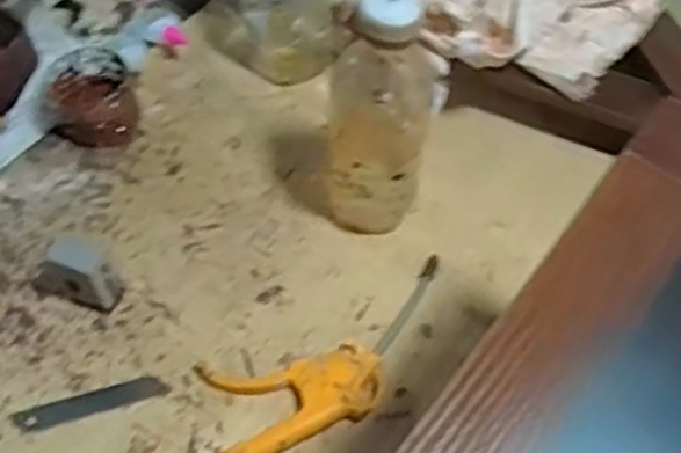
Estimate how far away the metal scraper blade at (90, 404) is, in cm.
56.0
